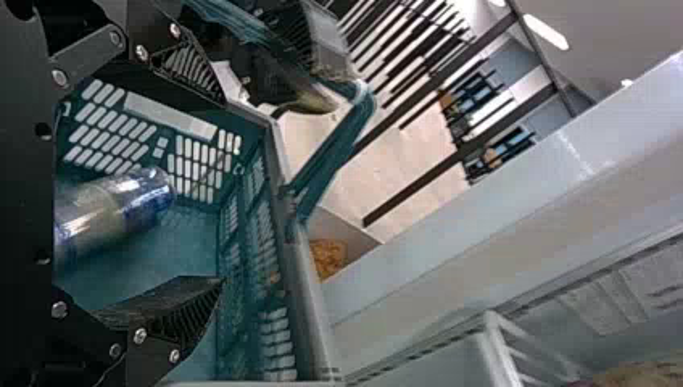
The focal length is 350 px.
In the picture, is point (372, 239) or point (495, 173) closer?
point (495, 173)

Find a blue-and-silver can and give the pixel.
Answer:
[121,207]

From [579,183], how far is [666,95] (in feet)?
0.189

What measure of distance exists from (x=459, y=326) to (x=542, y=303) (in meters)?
0.061

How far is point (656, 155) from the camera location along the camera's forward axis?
0.168 m

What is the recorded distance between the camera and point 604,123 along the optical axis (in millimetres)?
186

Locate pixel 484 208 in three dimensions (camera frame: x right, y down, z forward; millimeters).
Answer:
(83, 10, 211)

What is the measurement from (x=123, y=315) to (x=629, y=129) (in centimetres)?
23.9

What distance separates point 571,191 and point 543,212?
1.7 centimetres

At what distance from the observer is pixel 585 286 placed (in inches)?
9.67

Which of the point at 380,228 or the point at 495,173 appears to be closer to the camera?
the point at 495,173

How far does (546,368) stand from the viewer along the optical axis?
0.282m

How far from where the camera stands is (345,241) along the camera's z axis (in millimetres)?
1275

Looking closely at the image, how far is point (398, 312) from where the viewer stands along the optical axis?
243mm

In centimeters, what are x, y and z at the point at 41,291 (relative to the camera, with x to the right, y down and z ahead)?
(-7.0, 2.3, 8.0)

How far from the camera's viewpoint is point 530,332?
0.287m

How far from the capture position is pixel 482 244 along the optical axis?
0.203 meters

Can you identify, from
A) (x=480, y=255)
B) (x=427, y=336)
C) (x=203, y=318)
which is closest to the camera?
(x=203, y=318)

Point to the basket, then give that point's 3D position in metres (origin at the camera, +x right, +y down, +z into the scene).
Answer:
[311, 297], at (-0.024, 0.071, 0.236)
